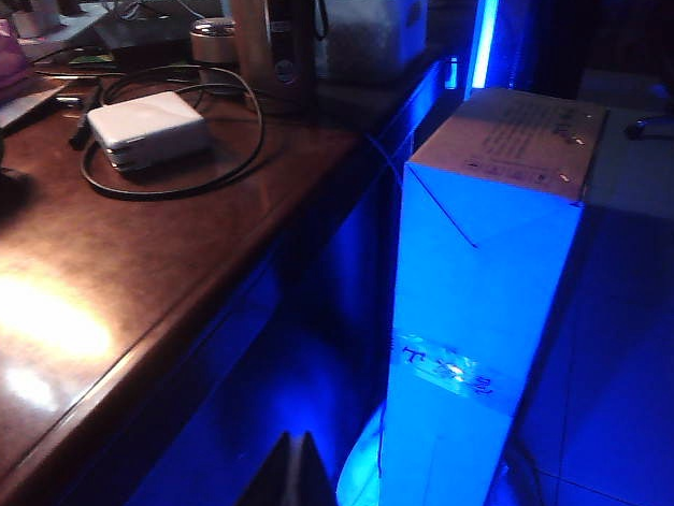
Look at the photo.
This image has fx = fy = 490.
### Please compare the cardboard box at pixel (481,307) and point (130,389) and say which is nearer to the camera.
Point (130,389)

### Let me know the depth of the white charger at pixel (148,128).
39.3 cm

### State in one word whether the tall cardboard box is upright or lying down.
Upright

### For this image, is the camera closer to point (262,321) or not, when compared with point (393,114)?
Yes

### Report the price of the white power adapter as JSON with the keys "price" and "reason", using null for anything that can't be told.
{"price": null, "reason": "The photo doesn't show what the adapter cost."}

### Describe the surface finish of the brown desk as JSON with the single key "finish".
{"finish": "glossy"}

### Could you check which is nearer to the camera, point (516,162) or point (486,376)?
Point (516,162)

